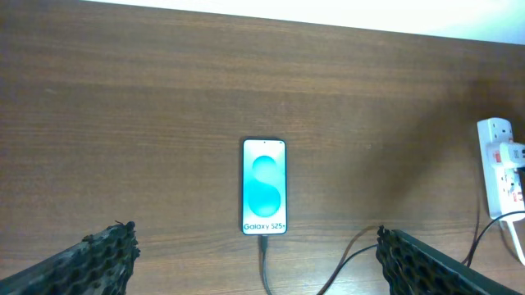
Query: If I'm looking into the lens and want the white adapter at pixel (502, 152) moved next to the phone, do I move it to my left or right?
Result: Right.
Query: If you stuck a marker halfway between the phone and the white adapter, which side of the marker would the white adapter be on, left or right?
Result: Right.
